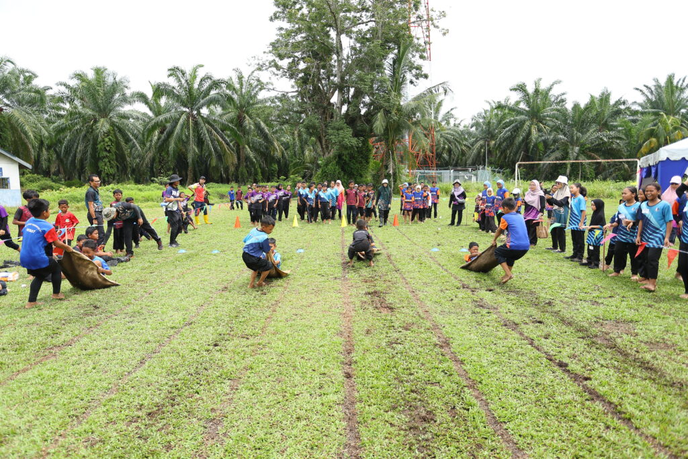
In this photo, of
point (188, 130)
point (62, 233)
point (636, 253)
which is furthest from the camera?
point (188, 130)

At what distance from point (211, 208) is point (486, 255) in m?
18.8

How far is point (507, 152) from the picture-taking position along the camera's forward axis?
127 feet

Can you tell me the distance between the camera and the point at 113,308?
6.02m

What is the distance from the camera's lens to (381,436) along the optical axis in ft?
10.0

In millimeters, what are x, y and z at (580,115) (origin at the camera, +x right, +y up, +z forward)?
(19231, 9220, 33969)

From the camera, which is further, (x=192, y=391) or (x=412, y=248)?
(x=412, y=248)

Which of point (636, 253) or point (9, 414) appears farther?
point (636, 253)

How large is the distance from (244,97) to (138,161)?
1161 centimetres

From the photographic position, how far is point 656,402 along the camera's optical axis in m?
3.40

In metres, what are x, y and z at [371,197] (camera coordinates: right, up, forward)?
(1.03, 1.20, 15.88)

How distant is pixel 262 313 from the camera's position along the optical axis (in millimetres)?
5801

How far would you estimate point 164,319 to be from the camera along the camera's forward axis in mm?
5520

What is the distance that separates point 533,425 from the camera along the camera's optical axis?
10.3ft

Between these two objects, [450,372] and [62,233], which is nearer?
[450,372]

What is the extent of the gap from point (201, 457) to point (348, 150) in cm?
2400

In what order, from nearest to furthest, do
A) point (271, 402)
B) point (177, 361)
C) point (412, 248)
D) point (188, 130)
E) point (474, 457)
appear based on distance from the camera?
point (474, 457), point (271, 402), point (177, 361), point (412, 248), point (188, 130)

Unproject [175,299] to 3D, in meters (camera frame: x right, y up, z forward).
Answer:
(-2.60, -1.08, 6.46)

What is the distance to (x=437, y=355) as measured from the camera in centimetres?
436

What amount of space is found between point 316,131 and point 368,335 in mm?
22502

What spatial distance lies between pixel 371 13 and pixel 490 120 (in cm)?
2353

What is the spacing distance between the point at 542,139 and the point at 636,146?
7.47 m

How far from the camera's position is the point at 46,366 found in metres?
4.14
